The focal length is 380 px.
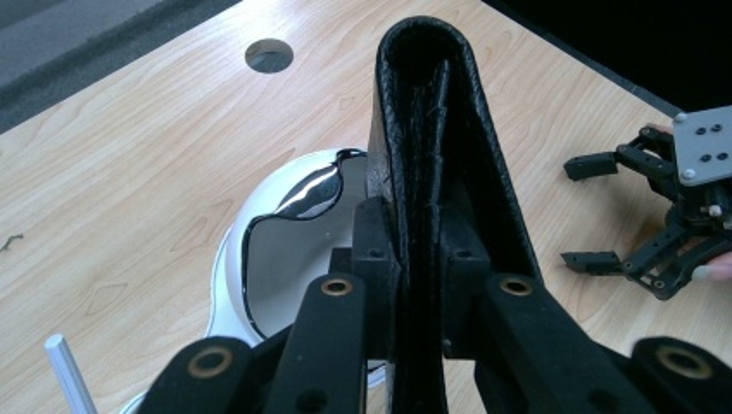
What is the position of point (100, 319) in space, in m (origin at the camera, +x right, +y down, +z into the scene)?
(-0.189, 0.080, 0.264)

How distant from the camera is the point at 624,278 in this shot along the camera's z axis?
314mm

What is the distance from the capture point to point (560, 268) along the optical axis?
314mm

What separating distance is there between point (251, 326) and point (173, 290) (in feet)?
0.420

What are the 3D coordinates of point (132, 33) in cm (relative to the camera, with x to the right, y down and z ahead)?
(-72.9, -54.1, 115.5)

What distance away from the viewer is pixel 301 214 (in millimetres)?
190

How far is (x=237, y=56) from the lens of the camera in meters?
0.381

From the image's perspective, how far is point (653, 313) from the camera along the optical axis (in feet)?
0.992

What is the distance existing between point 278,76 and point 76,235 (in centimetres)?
22.2

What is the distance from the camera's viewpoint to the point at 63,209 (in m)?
0.296

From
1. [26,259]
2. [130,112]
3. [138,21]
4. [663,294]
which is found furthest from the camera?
[138,21]

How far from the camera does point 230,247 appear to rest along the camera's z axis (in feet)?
0.657

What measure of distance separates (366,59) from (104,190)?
0.897ft

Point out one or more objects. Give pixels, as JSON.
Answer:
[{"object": "case", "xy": [432, 156]}]

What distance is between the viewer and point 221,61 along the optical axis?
14.80 inches

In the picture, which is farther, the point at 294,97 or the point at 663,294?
the point at 294,97

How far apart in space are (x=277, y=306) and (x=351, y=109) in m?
0.204
